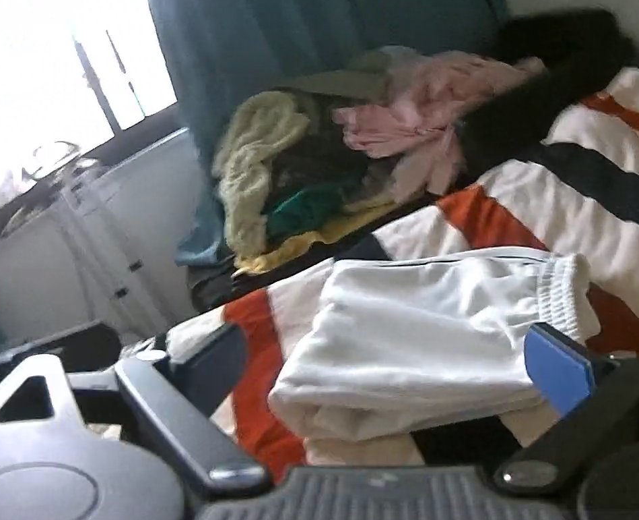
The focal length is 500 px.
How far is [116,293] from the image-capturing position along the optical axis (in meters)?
1.670

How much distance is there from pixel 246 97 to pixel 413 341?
136.4cm

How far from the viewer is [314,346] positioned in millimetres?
580

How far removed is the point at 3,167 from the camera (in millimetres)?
1778

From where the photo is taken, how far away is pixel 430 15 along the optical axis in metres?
1.752

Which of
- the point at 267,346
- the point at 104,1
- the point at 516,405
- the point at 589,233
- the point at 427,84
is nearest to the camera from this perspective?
the point at 516,405

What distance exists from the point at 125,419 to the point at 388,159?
1.378 meters

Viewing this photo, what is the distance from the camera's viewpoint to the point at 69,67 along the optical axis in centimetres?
172.2

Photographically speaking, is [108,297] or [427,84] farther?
[108,297]

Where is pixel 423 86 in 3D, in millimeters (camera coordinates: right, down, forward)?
(312, -531, 1452)

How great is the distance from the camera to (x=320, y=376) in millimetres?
529

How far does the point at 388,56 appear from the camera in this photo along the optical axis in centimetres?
158.2

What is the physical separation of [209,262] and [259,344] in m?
0.913

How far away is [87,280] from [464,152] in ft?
4.570

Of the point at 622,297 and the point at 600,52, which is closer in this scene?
the point at 622,297

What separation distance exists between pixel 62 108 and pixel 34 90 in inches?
6.04

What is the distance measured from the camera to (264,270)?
143.9cm

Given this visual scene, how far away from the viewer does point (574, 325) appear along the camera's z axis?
40.9 centimetres

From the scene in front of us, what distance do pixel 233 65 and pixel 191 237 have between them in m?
0.613

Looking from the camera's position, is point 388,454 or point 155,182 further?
point 155,182

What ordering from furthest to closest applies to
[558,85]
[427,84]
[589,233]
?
[427,84], [558,85], [589,233]

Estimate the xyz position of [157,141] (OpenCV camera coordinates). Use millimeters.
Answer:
(-631, -440, 1824)

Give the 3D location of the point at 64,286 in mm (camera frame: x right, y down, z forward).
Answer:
(-1033, 127, 1835)
